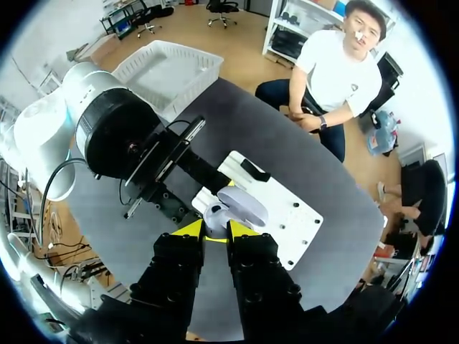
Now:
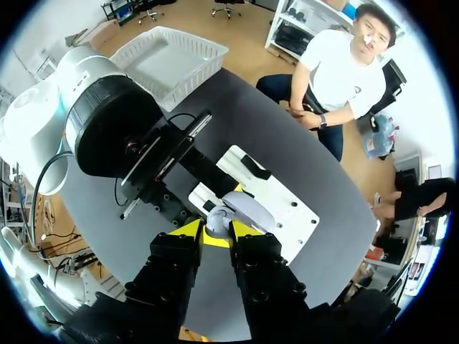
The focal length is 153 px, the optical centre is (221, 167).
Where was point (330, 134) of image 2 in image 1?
[331, 135]
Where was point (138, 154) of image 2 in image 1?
[139, 157]
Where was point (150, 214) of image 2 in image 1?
[154, 217]
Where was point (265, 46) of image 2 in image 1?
[262, 53]
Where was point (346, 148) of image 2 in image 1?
[349, 148]
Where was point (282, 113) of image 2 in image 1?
[281, 118]
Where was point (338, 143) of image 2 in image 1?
[340, 144]
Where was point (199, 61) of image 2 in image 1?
[196, 73]
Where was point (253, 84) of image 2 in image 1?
[251, 91]
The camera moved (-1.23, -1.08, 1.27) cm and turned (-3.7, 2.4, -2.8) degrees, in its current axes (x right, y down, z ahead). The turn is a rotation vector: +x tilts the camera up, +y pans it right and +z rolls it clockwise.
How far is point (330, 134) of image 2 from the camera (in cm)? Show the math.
Match in image 1: (331, 135)
Lens distortion: too large to triangulate
Depth: about 68.6 cm
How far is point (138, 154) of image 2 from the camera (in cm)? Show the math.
Match in image 1: (139, 157)
Lens distortion: too large to triangulate
Depth: about 11.6 cm
